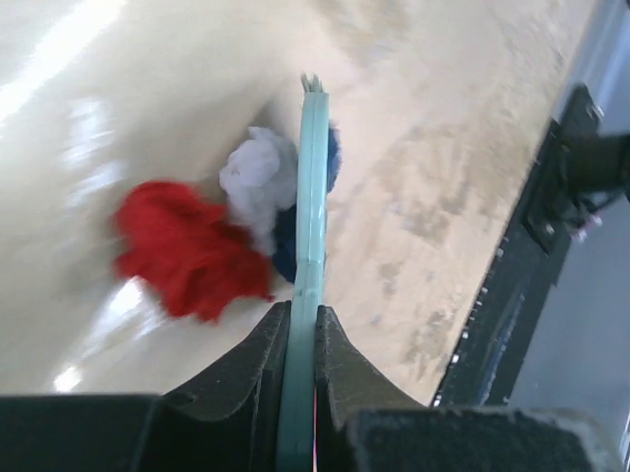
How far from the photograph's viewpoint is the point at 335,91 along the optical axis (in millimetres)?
284

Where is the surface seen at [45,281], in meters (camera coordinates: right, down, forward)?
(-0.119, 0.020, 0.192)

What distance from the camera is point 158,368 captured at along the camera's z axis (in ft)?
0.737

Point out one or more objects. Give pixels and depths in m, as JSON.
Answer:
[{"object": "teal hand brush", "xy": [313, 182], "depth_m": 0.148}]

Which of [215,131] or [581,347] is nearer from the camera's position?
[215,131]

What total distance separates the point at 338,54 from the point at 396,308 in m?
0.188

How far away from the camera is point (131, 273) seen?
209 mm

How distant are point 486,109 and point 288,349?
0.354 metres

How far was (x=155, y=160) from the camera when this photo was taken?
218 mm

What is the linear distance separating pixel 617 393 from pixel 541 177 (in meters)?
0.427

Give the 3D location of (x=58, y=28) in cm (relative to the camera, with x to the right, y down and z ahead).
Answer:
(-11.1, -9.0, 18.9)

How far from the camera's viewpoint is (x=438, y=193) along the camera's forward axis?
0.357m

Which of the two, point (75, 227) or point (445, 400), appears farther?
point (445, 400)

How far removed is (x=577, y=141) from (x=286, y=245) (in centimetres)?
38.6

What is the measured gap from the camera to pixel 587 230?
535mm

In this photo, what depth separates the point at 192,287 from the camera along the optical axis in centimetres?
22.9

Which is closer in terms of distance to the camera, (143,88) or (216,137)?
(143,88)

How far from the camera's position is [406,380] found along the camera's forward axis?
0.348 m
